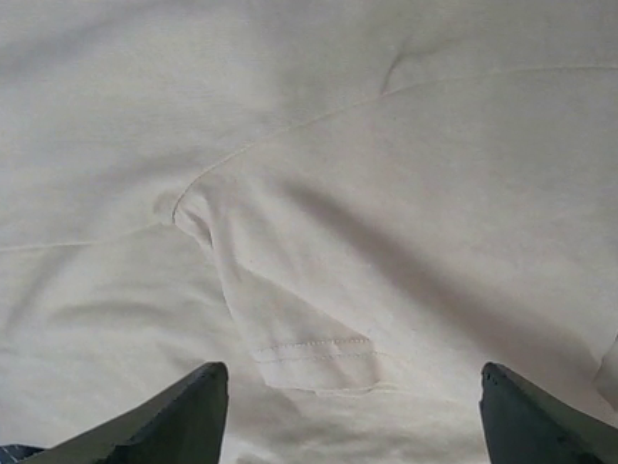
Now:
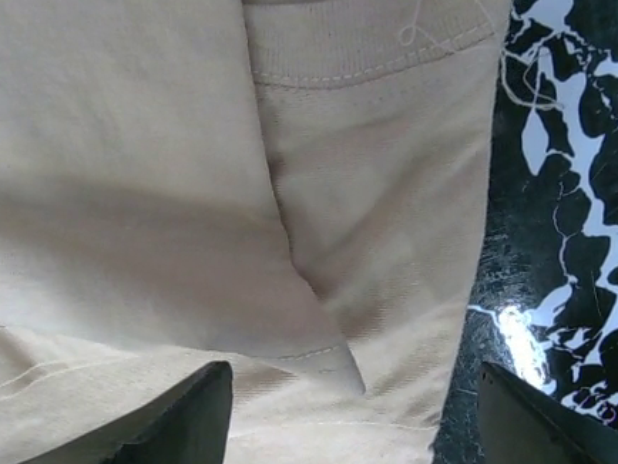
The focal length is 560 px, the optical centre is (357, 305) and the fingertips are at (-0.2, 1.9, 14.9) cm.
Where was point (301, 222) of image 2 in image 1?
[617, 365]
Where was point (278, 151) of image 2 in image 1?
out of view
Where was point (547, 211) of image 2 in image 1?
out of view
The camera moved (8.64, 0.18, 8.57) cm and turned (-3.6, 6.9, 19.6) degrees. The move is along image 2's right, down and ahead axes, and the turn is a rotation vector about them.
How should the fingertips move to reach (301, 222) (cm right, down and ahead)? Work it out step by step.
In image 1: (617, 365)
Lens distortion: small
Without the rotation = (617, 365) rotated by (3.6, -6.9, -19.6) degrees = (539, 253)
Shift in x = 539 - 301 = 238 px
Pixels from centre = 539 - 357 = 182 px
Depth = (focal length · move right - pixels from centre · move ahead) / shift = (560 · 8.64 - 182 · 8.57) / 238 = (4838.4 - 1559.74) / 238 = 3278.66 / 238 = 13.8 cm
Right of the camera = (x - centre x) · depth / focal length = (301 - 357) · 13.8 / 560 = -1.4 cm
Down from the camera = (y - centre y) · depth / focal length = (222 - 305) · 13.8 / 560 = -2.0 cm
From the fingertips = (right, down, depth) - fingertips = (-1.4, -2.0, 13.8) - (-0.2, 1.9, 14.9) = (-1.2, -3.9, -1.1) cm
Between the fingers? no
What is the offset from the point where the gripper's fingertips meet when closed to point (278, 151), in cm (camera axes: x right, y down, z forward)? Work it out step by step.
In image 1: out of view, so can't triangulate
Estimated depth ≈ 13.7 cm
Right of the camera = (x - centre x) · depth / focal length = (278 - 357) · 13.7 / 560 = -1.9 cm
Down from the camera = (y - centre y) · depth / focal length = (151 - 305) · 13.7 / 560 = -3.8 cm
From the fingertips = (right, down, depth) - fingertips = (-1.9, -3.8, 13.7) - (-0.2, 1.9, 14.9) = (-1.7, -5.7, -1.2) cm
Between the fingers? no
